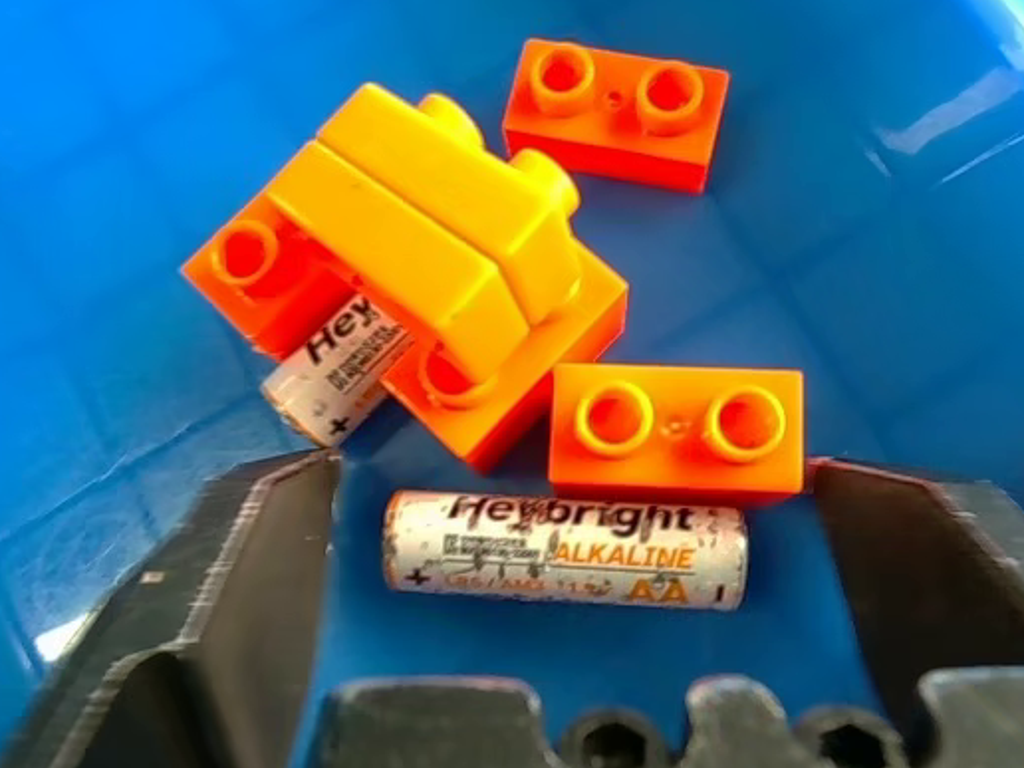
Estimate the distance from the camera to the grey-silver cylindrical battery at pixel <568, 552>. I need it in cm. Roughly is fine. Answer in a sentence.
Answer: I'd say 10 centimeters.
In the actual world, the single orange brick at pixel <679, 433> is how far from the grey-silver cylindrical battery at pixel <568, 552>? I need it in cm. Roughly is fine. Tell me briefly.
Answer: Roughly 2 centimeters in a straight line.
